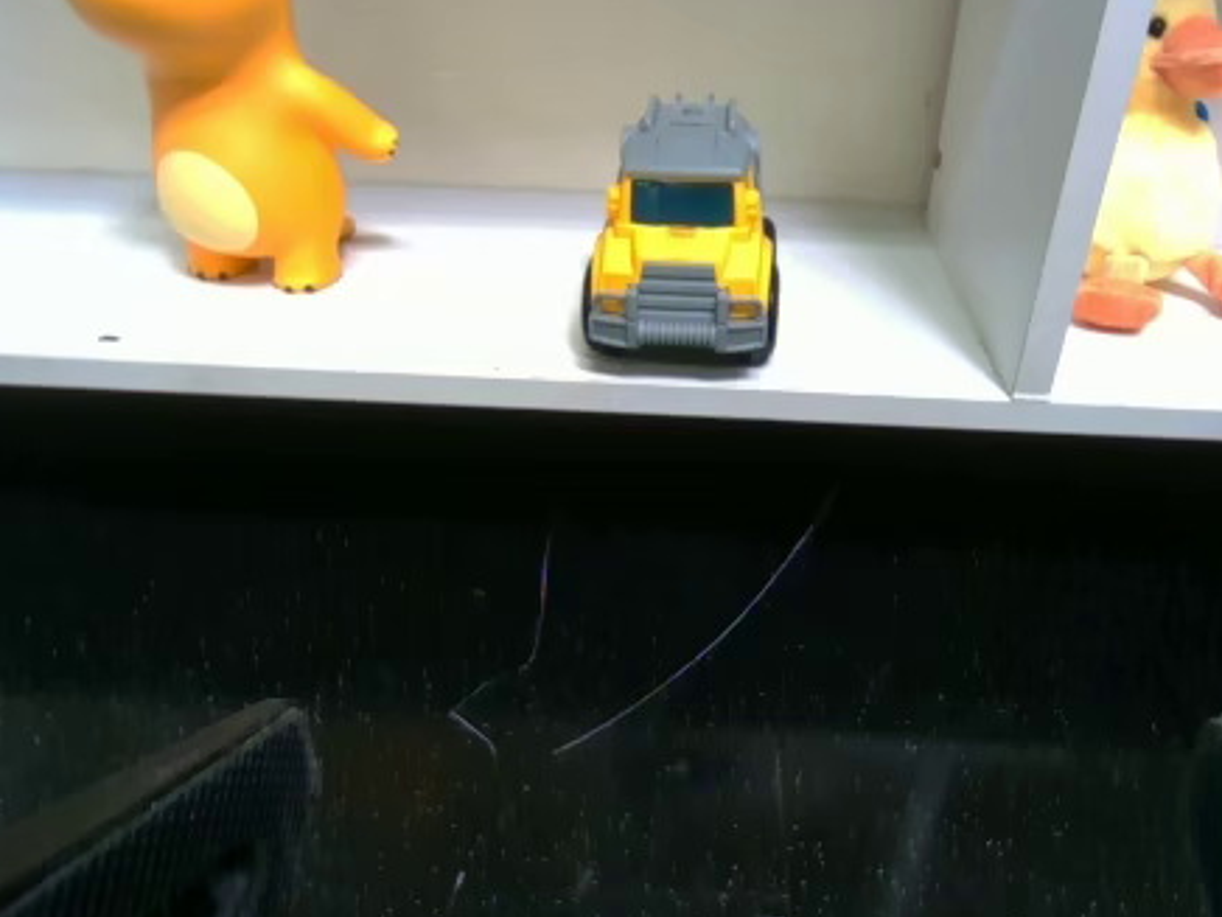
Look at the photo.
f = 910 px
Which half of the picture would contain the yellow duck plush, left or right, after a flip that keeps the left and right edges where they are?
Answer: Right
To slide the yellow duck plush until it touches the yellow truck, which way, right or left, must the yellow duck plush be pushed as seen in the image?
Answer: Left
